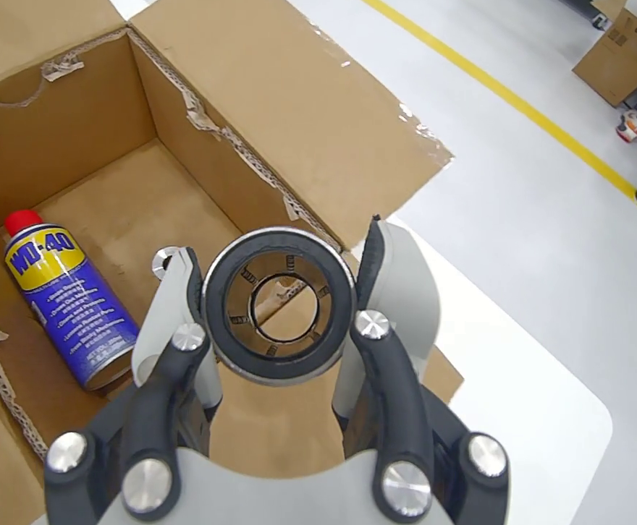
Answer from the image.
Q: Quick one: depth of point (363,35)? Give it in inches.
A: 64 inches
Q: distance point (504,7) and point (518,418)
Give it in inches.
A: 98 inches
Q: Camera-to-point (504,7) range? Give it in inches.
A: 79 inches
Q: What's the depth to point (517,288)? Give it in inches.
A: 48 inches
Q: Please determine how far apart point (363,35) and point (90,272) are. Give it in inches.
A: 70 inches
Q: Camera distance of point (90,272)? Give it in inches.
A: 12 inches
Q: distance from point (517,288) to point (229,314)? Give it in inches.
A: 52 inches
Q: Guess how far point (518,418) is from the lens. Give it in inches.
A: 16 inches
